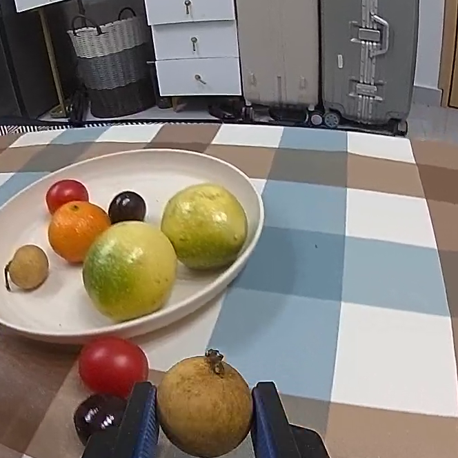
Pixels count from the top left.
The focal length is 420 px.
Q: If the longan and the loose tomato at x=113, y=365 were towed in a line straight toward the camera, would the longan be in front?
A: Yes.
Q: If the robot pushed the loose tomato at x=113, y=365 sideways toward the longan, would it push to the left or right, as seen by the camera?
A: Right.
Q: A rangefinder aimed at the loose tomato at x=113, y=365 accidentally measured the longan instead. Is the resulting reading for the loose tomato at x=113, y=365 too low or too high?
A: Too low.
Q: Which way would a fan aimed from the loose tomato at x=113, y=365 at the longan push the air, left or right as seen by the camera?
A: Right.
